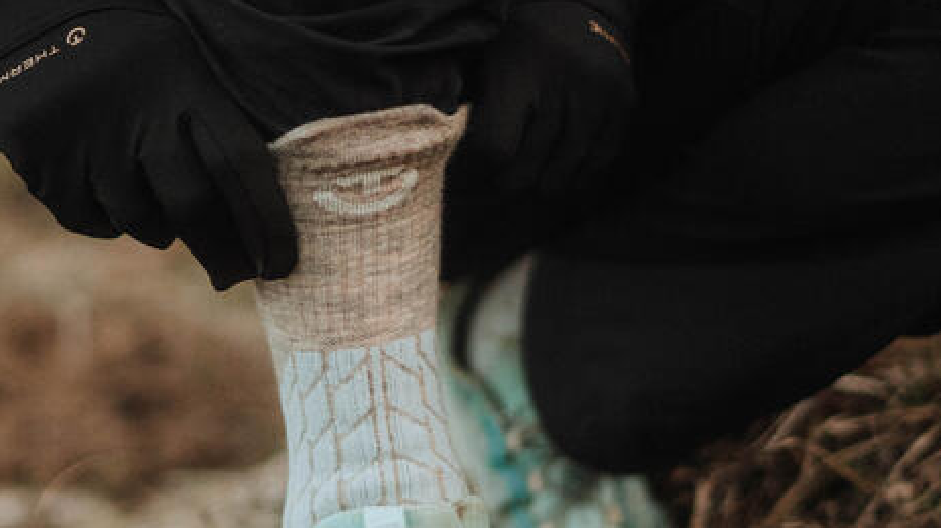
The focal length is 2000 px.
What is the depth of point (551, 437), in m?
0.946
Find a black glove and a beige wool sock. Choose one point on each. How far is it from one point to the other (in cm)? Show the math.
Black glove: at (102, 94), depth ≈ 69.5 cm
Beige wool sock: at (362, 317), depth ≈ 75.6 cm
Offset in the image plane ≈ 11.7 cm
Depth offset = 75.6 - 69.5 = 6.1 cm
Straight-line distance = √(offset in the image plane² + depth offset²) = √(11.7² + 6.1²) = 13.2 cm
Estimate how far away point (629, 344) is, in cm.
90.9
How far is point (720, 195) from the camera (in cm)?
87.7
